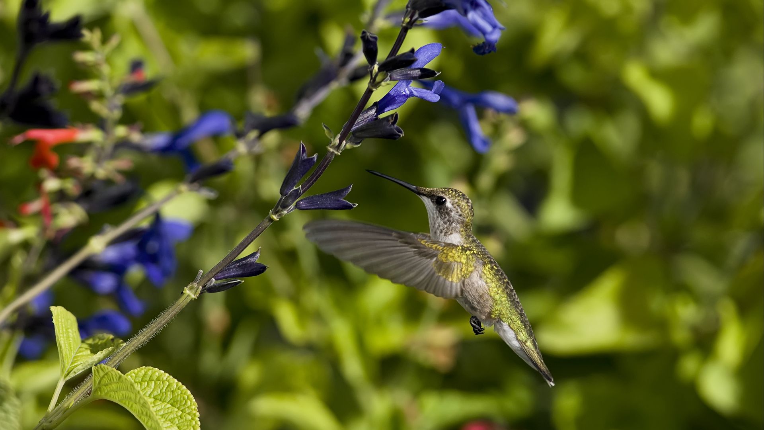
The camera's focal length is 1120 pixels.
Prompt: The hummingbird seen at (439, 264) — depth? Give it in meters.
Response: 0.335 meters

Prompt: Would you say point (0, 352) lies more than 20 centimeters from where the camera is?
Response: Yes

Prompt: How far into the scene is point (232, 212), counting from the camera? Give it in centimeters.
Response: 46.7 centimeters

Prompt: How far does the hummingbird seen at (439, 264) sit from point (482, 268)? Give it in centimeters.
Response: 2.3 centimeters

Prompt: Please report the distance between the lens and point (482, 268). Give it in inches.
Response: 13.9 inches

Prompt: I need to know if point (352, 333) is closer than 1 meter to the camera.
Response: Yes

